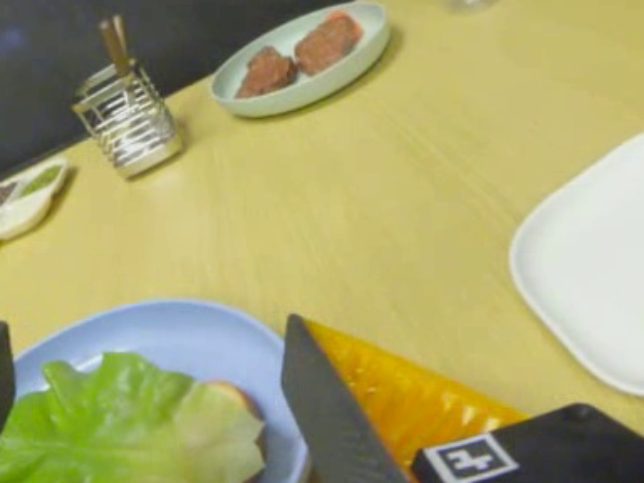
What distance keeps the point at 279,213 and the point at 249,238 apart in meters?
0.029

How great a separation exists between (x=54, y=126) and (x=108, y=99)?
362 mm

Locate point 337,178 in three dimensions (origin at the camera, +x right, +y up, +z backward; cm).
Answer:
(1.1, 4.8, -37.6)

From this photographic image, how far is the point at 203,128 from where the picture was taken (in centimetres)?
55.9

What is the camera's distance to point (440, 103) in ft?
1.306

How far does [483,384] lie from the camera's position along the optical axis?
21.3cm

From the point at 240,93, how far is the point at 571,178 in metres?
0.379

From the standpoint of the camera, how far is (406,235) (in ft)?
0.994

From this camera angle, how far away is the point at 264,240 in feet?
1.161

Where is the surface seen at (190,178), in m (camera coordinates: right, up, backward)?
(-0.116, 0.063, -0.473)

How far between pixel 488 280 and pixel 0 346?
205 millimetres

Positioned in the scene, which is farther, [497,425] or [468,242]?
[468,242]

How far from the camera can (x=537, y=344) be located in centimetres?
21.6

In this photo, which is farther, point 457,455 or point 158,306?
point 158,306

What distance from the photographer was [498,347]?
0.223 metres

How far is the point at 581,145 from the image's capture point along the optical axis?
29.4 centimetres

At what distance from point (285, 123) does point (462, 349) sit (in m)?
0.324

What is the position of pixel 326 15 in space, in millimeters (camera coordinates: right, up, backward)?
(16, 296, -594)

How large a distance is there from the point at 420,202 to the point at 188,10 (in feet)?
1.979

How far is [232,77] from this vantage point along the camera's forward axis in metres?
0.594

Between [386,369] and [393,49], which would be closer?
[386,369]

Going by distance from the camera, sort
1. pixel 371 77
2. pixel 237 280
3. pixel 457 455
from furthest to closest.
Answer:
pixel 371 77 > pixel 237 280 > pixel 457 455

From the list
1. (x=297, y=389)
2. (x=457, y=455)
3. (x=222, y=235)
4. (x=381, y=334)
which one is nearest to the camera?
(x=457, y=455)
